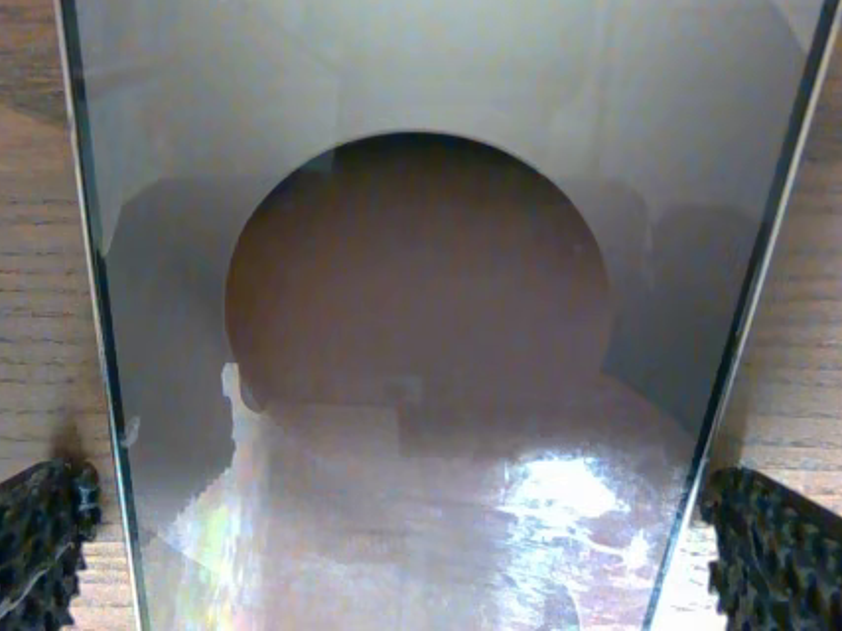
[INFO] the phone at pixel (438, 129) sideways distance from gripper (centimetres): right by 0.4
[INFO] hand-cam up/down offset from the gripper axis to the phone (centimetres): up by 5.5
